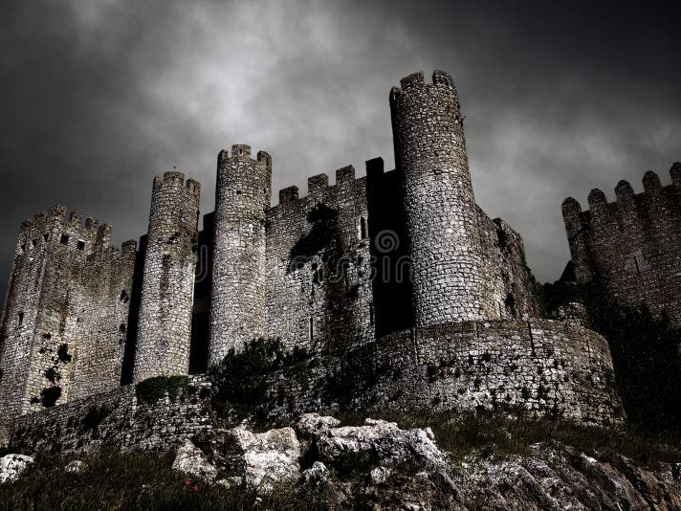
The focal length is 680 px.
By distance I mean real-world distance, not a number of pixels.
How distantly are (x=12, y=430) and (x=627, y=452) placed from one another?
994 inches

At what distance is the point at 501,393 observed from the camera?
18592 millimetres

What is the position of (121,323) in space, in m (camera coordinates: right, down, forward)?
(-11.07, 3.46, 34.04)

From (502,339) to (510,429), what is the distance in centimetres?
390

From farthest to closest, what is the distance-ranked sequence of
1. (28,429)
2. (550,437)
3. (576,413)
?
(28,429)
(576,413)
(550,437)

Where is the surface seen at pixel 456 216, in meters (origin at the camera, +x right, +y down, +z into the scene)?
(4.05, -1.35, 23.66)

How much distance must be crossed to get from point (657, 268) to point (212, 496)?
22068 mm

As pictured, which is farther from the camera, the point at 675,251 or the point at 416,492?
the point at 675,251

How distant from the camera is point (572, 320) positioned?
93.2 feet

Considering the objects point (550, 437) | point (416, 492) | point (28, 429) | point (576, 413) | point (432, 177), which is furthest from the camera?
point (28, 429)

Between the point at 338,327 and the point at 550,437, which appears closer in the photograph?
the point at 550,437

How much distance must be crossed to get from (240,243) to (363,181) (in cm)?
602

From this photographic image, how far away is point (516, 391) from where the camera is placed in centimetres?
1857

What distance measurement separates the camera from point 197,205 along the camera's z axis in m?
33.8

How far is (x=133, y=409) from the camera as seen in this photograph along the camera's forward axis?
2523 cm

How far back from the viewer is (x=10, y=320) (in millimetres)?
34450

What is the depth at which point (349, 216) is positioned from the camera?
2862 cm

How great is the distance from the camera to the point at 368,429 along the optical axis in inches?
607

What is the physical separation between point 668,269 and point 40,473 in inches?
949

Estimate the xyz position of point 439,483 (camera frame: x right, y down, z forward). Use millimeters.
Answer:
(1935, 4464, 13276)

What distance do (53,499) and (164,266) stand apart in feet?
64.9

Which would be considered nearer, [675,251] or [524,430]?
[524,430]

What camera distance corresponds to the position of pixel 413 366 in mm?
19718
